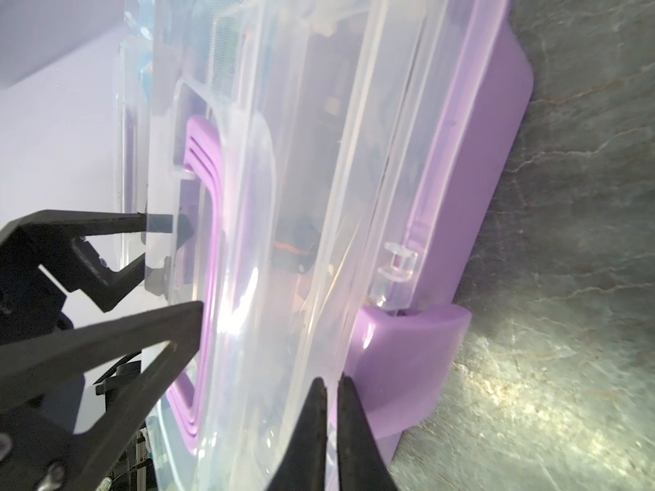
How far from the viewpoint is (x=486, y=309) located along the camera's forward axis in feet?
0.465

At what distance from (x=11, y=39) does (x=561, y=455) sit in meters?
0.914

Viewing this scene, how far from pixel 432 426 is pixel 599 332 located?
0.327 ft

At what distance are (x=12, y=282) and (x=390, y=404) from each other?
0.176 meters

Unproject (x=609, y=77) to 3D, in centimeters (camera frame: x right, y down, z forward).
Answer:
(10.9, -6.1, 10.5)

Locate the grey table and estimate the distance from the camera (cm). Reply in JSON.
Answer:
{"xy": [615, 212], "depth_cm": 10.6}

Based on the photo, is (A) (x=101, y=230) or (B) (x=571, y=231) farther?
(A) (x=101, y=230)

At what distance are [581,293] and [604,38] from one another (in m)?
0.094

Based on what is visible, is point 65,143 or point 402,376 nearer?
point 402,376

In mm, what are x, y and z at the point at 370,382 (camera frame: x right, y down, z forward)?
(14, 42, 92)

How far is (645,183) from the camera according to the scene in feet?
0.326

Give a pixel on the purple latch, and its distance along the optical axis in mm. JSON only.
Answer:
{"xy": [411, 352], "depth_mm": 94}

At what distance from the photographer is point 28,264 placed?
14.0cm

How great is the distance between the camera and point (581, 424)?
0.116 m

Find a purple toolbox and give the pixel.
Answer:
(488, 170)

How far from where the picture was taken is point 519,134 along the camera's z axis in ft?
0.419

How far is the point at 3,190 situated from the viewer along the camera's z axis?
1.839ft

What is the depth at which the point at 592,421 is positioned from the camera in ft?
0.372

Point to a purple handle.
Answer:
(215, 237)

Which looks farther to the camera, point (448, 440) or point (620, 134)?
point (448, 440)

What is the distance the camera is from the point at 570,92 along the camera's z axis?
0.372ft
